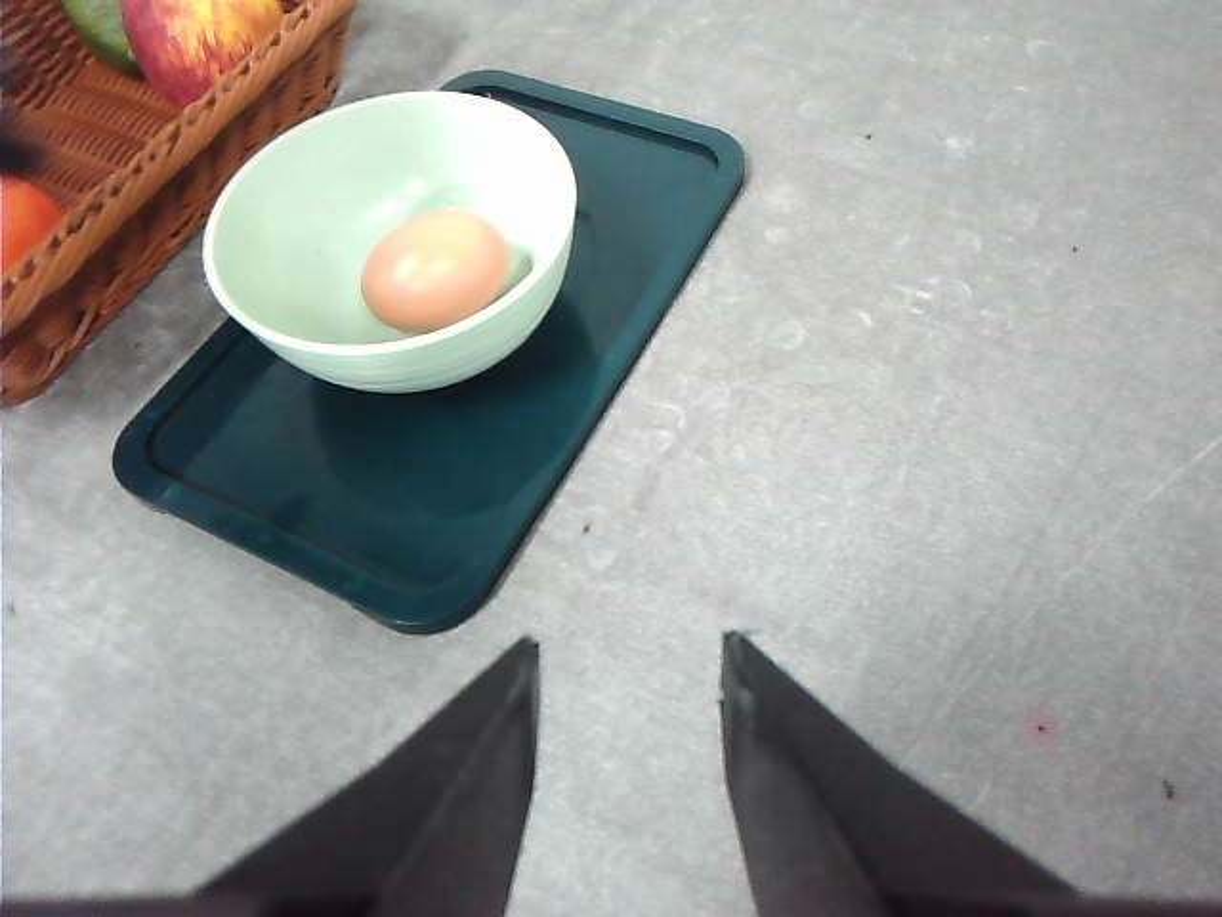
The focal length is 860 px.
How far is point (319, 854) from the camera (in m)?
0.07
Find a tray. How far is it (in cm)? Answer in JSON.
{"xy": [401, 501], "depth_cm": 31.5}
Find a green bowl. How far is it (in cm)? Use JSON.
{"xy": [302, 211], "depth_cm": 34.4}
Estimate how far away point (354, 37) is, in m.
0.48
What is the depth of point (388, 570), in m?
0.30
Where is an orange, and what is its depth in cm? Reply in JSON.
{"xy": [31, 214], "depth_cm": 33.2}
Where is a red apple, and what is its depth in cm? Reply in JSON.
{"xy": [184, 39], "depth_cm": 37.4}
